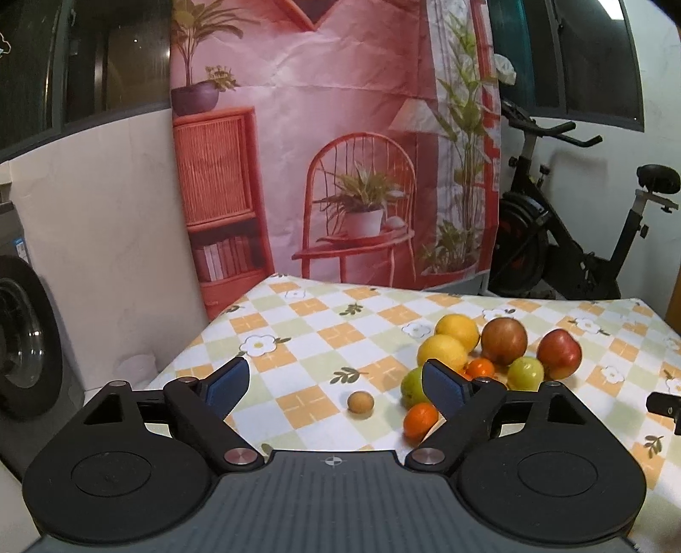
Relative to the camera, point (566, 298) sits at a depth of 116 cm.
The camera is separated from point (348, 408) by 34 cm.
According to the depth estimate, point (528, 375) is 31 cm from the camera.
